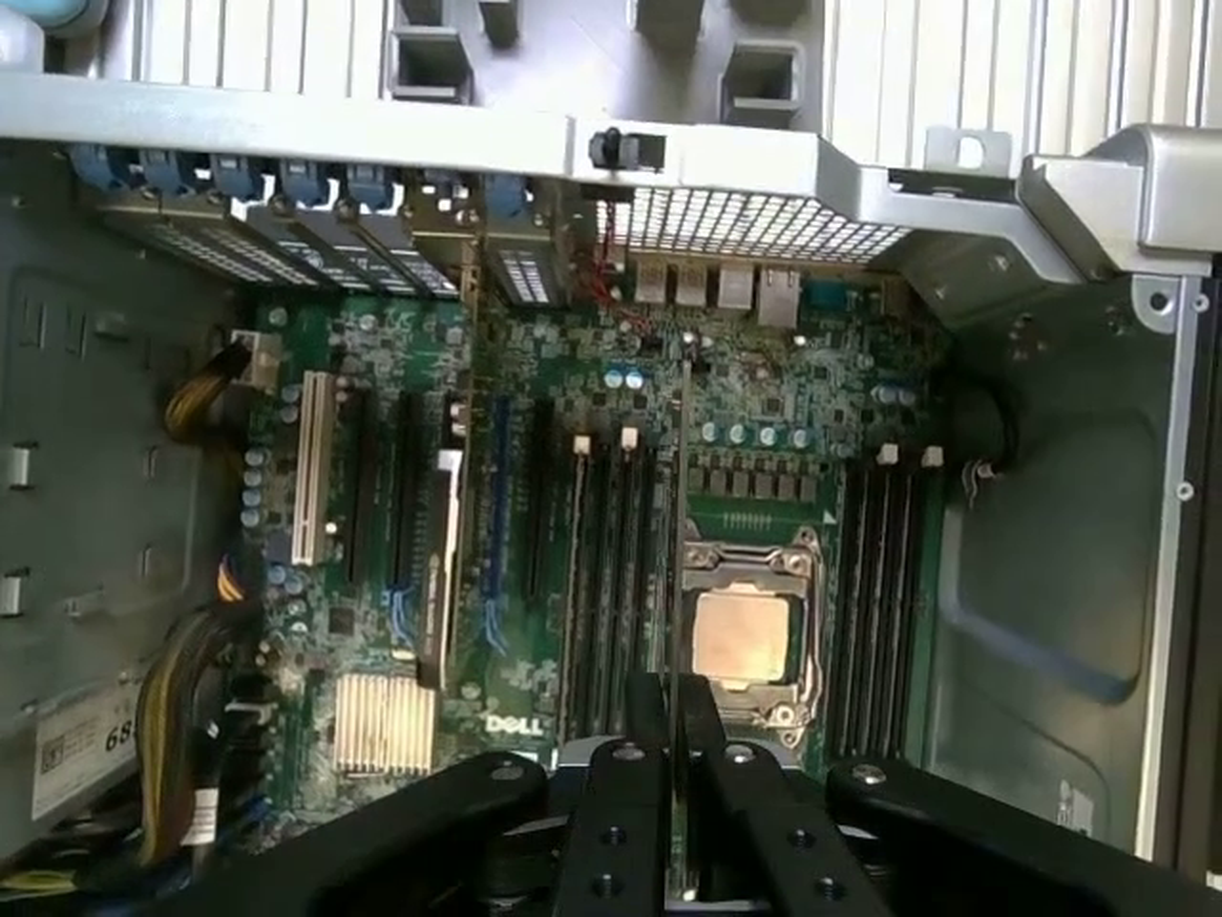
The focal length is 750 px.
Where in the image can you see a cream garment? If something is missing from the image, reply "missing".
missing
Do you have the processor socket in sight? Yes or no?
Yes
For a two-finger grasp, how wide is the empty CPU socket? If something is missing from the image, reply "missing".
missing
